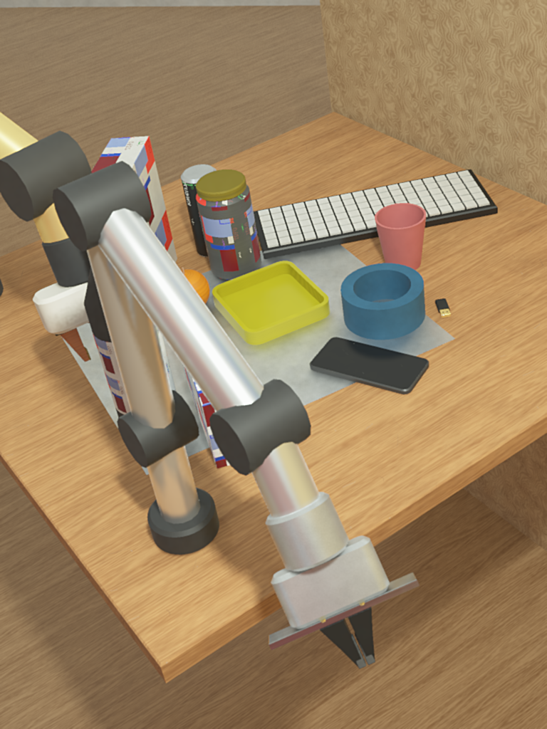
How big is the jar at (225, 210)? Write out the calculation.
Physical size ~ 15.3 cm
Edge pixels: (217, 170), (239, 276)
Size in the image = sqrt((239 - 217)**2 + (276 - 170)**2) = 108 px
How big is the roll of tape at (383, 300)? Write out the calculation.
Physical size ~ 10.7 cm
Edge pixels: (341, 305), (424, 297)
Size in the image = sqrt((424 - 341)**2 + (305 - 297)**2) = 83 px
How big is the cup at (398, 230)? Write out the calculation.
Physical size ~ 8.8 cm
Edge pixels: (395, 263), (401, 202)
Size in the image = sqrt((401 - 395)**2 + (263 - 202)**2) = 61 px
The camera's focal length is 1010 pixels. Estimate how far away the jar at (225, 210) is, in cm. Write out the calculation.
Distance = focal length * physical size / size in the image = 1010 * 15.3 / 108 = 143.1 cm
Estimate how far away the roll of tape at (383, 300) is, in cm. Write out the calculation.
Distance = focal length * physical size / size in the image = 1010 * 10.7 / 83 = 130.2 cm
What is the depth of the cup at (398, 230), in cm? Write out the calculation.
Distance = focal length * physical size / size in the image = 1010 * 8.8 / 61 = 145.7 cm
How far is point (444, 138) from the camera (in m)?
1.651
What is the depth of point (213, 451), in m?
1.141
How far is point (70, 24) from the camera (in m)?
4.889
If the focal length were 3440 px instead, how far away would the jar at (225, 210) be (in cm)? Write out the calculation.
Distance = focal length * physical size / size in the image = 3440 * 15.3 / 108 = 487.3 cm
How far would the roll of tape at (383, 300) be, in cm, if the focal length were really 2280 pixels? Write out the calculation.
Distance = focal length * physical size / size in the image = 2280 * 10.7 / 83 = 293.9 cm
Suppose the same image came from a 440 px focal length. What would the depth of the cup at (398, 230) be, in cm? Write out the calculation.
Distance = focal length * physical size / size in the image = 440 * 8.8 / 61 = 63.5 cm
